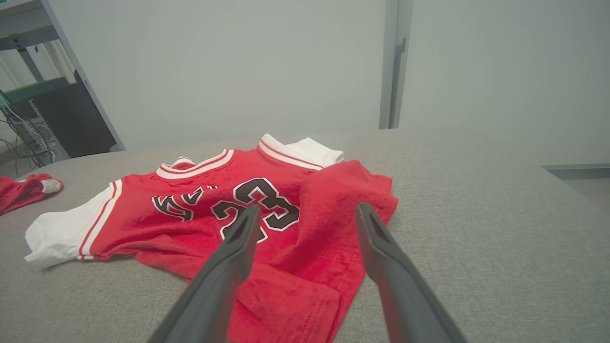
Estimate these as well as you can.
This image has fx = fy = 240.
Measured in 3D, the distance from the jersey at <228, 210> to point <498, 26> is 0.836 m.
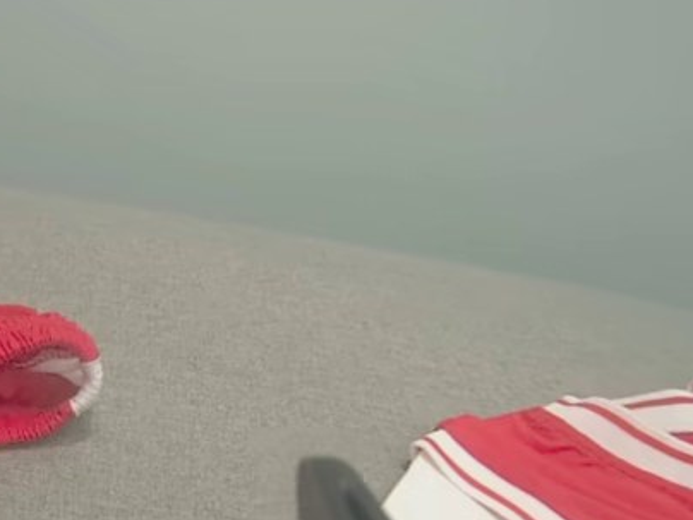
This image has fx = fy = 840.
Measured in 3D, the distance from point <690, 239> to point <474, 383> is 0.579 m.
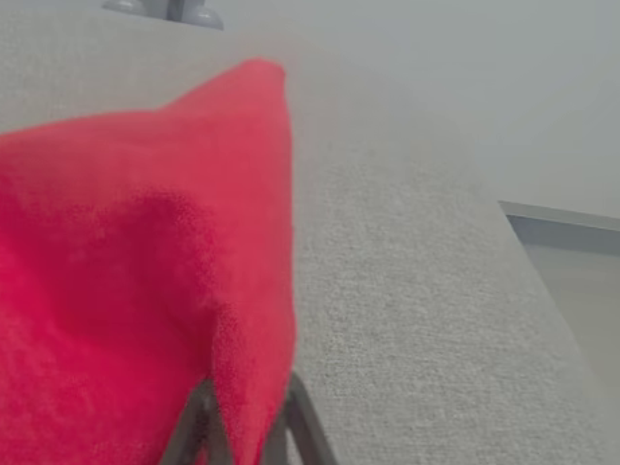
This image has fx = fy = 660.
Measured in 3D, the distance from point <439, 413> to point <145, 34> is 0.219 m.
